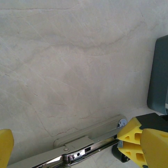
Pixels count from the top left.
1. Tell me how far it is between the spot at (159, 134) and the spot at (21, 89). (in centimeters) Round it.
14 cm
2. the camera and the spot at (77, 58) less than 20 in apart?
yes
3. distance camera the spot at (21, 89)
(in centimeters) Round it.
15 cm
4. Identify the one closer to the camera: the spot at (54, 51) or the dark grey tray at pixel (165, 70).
the spot at (54, 51)
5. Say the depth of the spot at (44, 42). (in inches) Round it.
6 in
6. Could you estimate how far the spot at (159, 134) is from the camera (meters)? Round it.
0.08 m
